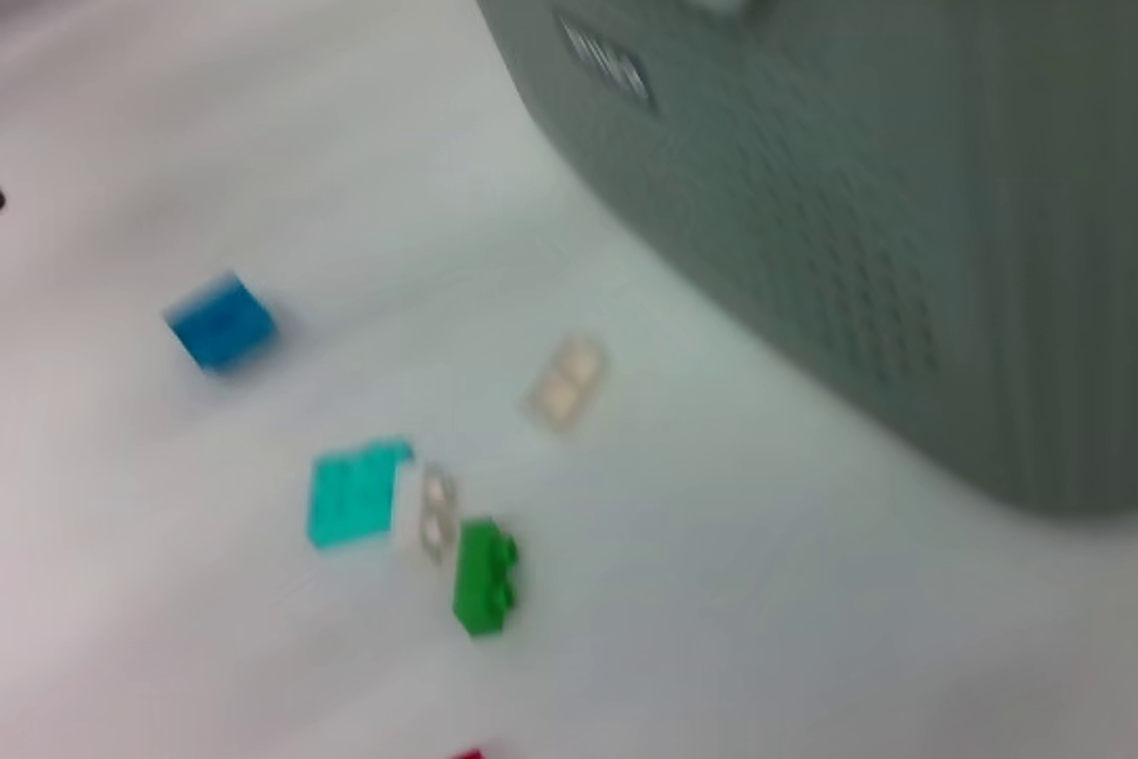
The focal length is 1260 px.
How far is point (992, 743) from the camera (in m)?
0.310
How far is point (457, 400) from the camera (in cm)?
44.7
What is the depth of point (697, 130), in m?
0.349
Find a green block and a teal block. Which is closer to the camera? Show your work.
Green block: pixel (486, 599), depth ≈ 36.5 cm
Teal block: pixel (350, 509), depth ≈ 41.3 cm
Compare the depths: 36.5 < 41.3
Closer to the camera: green block
